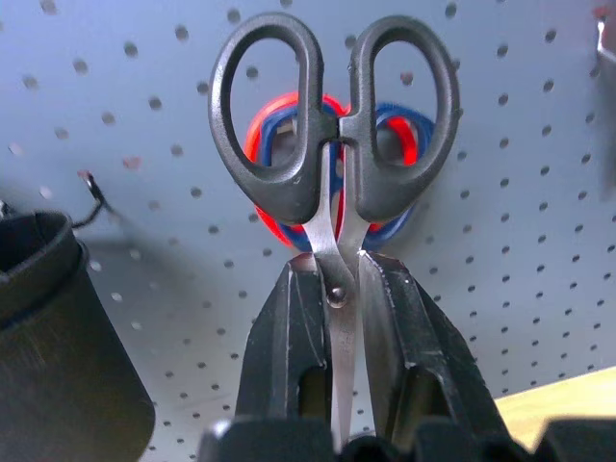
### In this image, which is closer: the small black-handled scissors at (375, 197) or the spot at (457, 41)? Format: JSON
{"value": "small black-handled scissors at (375, 197)"}

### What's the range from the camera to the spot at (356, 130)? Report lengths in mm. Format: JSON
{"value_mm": 93}

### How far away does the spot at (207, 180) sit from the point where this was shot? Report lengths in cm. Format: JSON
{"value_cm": 20.2}

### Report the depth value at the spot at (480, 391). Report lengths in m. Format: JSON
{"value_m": 0.062}

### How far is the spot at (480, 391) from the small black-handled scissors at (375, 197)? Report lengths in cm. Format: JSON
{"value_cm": 4.8}

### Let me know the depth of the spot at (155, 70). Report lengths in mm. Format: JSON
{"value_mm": 177}

